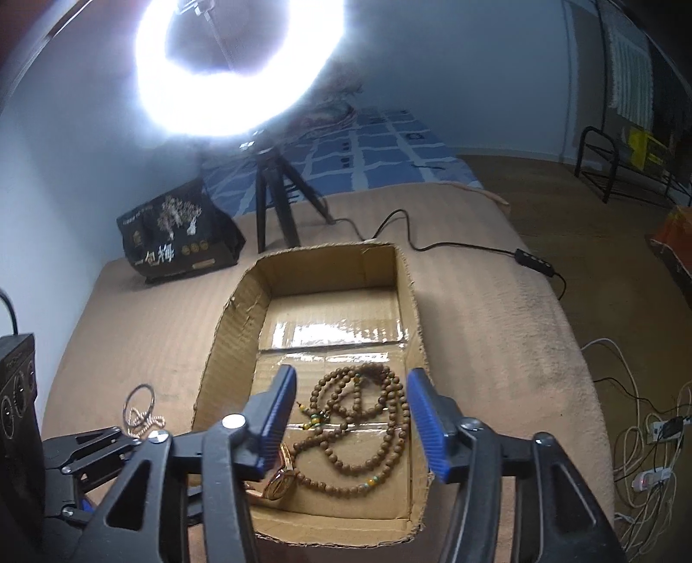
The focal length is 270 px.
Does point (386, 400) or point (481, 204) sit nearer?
point (386, 400)

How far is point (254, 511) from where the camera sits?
15.8cm

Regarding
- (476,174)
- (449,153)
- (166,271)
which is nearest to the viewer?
(166,271)

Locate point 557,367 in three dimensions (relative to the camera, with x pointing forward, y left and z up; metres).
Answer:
(0.203, -0.212, -0.067)

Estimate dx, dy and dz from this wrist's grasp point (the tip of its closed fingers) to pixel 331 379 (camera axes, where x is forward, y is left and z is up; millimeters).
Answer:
(110, 17, -35)

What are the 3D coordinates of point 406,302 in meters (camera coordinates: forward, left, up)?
(0.243, -0.053, -0.001)

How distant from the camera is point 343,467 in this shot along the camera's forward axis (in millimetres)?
181

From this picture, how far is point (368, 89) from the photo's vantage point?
1.125 meters

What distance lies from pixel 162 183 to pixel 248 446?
3.606ft

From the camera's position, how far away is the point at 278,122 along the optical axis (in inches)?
33.14

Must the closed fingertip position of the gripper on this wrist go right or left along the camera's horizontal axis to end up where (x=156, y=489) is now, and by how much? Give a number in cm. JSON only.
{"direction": "left", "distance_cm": 5.2}

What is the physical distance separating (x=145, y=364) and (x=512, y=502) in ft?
1.525

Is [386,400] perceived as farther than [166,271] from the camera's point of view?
No

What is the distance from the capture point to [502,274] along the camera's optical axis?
294mm

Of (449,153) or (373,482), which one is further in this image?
(449,153)

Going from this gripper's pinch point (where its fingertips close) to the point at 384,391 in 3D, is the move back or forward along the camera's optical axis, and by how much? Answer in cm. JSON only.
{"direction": "forward", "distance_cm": 9.2}

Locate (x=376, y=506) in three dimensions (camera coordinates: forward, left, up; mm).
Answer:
(160, -21, -158)

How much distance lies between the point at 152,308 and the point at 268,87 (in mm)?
398

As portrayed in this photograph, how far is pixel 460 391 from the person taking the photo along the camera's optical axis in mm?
215

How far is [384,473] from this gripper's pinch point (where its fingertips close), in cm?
10.7

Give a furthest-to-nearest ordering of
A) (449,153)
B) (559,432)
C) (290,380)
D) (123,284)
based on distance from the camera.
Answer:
(449,153) → (123,284) → (559,432) → (290,380)

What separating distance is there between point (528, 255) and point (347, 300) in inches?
10.00

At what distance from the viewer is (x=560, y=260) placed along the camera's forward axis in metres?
0.712

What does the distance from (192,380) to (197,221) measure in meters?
0.237

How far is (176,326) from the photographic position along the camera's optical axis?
1.108ft

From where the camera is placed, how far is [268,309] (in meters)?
0.312

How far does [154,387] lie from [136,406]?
1.76 inches
